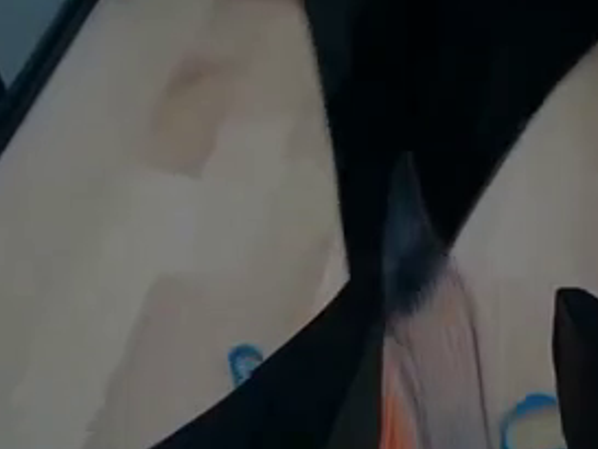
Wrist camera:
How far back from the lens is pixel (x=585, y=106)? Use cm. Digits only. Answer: 41.5
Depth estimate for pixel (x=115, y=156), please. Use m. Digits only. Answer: 0.432
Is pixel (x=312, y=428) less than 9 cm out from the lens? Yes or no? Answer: Yes.
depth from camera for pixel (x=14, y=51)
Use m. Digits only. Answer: 0.486
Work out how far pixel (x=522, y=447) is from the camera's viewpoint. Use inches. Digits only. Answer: 12.6
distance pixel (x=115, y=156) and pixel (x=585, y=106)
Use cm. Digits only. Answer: 28.4
